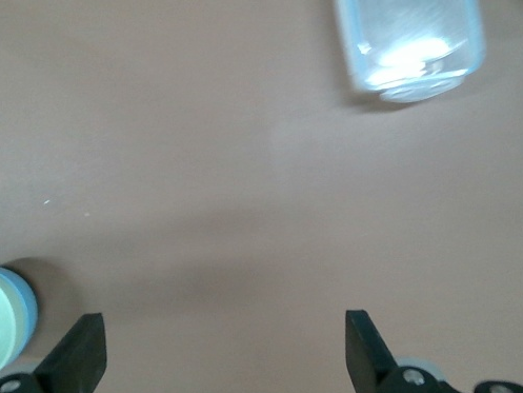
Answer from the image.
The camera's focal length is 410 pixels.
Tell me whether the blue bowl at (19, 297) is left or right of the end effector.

left

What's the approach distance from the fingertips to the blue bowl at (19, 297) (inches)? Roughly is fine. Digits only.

13

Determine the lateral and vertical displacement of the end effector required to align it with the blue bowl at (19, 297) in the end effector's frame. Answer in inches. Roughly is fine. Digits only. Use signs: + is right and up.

[-11, -5]

